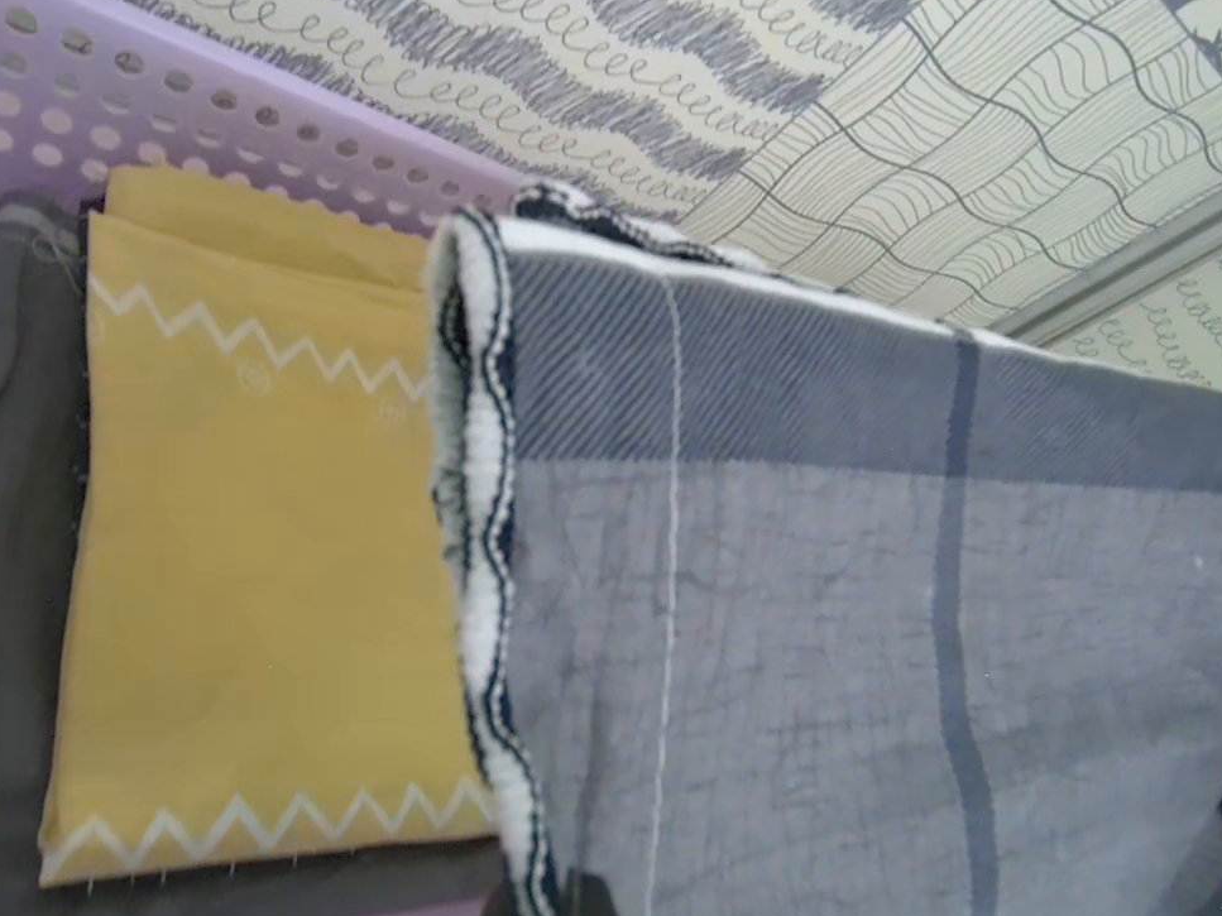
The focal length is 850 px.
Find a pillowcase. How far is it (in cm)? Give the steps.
Pixel: (260, 728)
Edge pixels: (188, 173), (266, 857)
Apparent size = √((266 - 188)² + (857 - 173)²) = 688 px
Physical size ≈ 19.5 cm
Depth = focal length × physical size / apparent size = 850 × 19.5 / 688 = 24.1 cm
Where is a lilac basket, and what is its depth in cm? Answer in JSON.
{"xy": [24, 80], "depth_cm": 25.8}
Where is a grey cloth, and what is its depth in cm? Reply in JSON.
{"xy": [901, 590], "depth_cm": 14.0}
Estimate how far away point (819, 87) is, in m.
0.446
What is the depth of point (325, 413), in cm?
27.4
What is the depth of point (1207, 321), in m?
0.627
